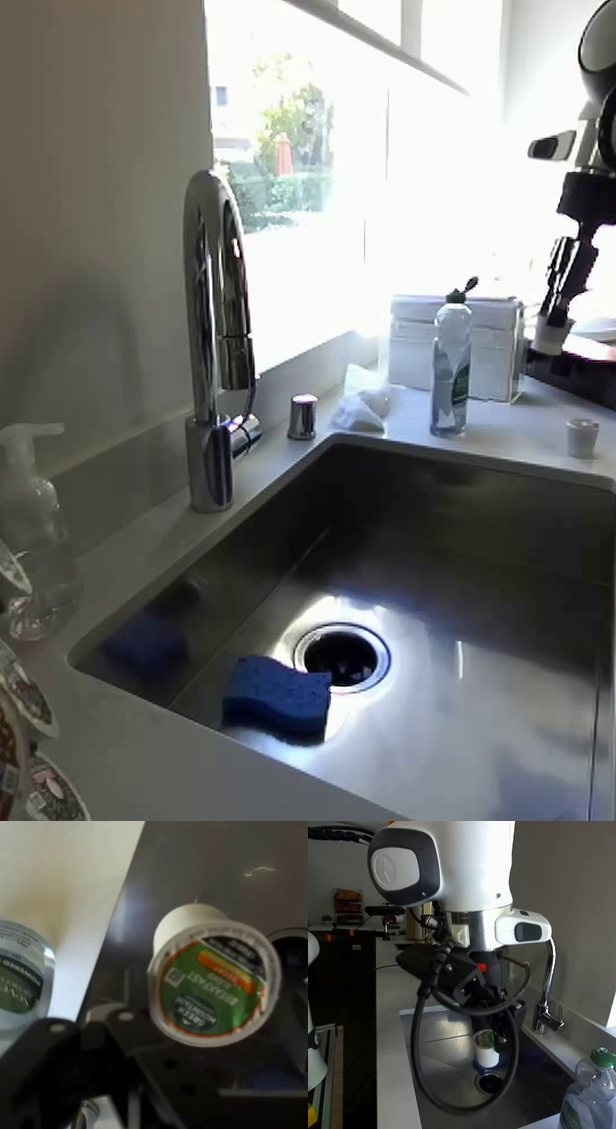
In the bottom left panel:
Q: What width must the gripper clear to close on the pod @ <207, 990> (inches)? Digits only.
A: 1.9
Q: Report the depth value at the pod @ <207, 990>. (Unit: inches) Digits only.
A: 6.3
